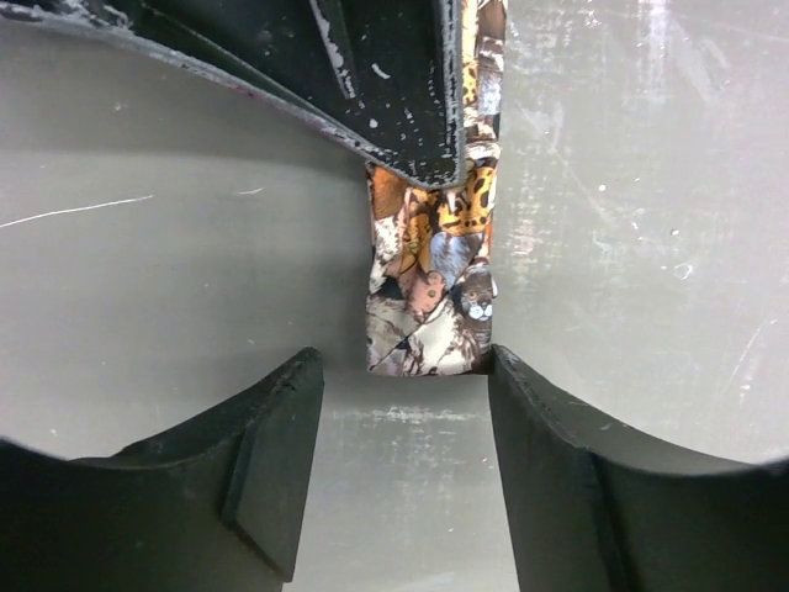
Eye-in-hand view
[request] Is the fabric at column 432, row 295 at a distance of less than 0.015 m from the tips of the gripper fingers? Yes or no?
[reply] no
